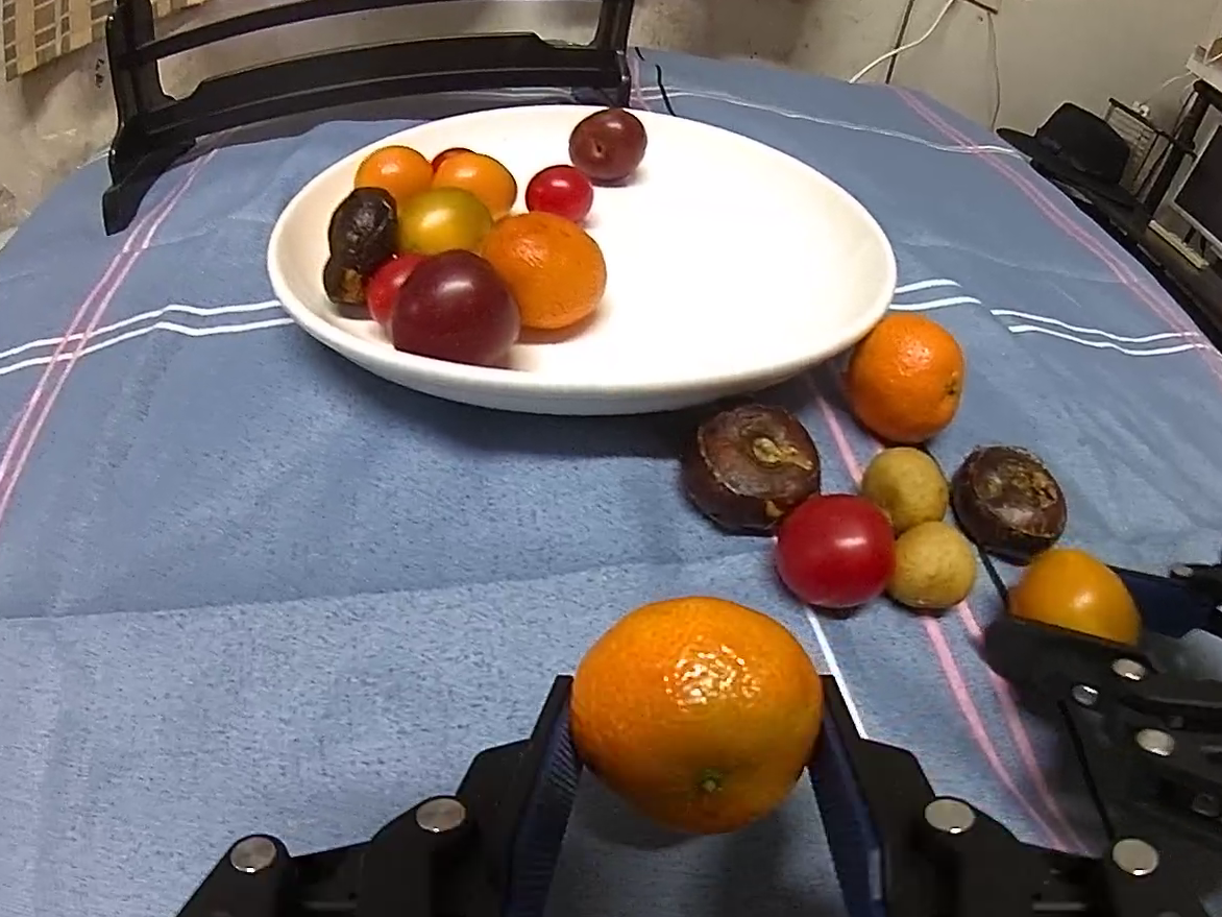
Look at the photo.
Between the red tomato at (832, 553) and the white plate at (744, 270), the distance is 0.16 meters.
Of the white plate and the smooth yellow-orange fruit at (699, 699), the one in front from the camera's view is the smooth yellow-orange fruit.
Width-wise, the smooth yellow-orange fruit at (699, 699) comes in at 0.04 meters.
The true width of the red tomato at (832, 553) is 0.03 meters.
